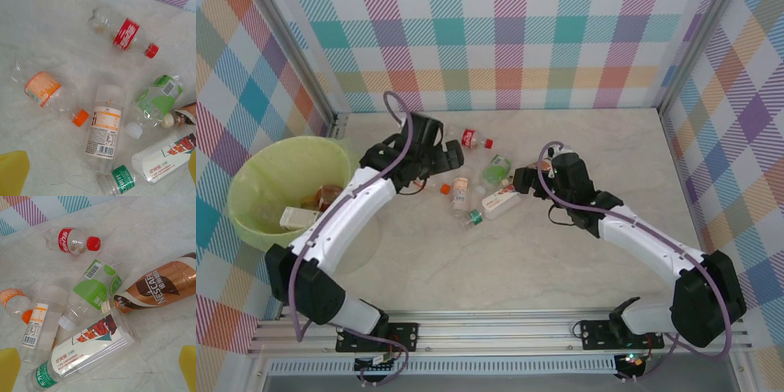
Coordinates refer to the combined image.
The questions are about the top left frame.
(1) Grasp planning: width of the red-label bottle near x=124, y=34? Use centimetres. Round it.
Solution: I'd put it at 6 centimetres.
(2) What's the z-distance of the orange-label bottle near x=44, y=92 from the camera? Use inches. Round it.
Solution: I'd estimate 10 inches.
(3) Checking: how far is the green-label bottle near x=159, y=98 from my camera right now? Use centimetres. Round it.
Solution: 31 centimetres, roughly.
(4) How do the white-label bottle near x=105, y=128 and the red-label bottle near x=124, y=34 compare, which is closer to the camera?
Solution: The white-label bottle is nearer the lens.
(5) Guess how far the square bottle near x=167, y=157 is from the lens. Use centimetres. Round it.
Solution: Its depth is about 28 centimetres.
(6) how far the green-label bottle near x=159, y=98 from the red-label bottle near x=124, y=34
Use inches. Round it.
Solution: Around 6 inches.
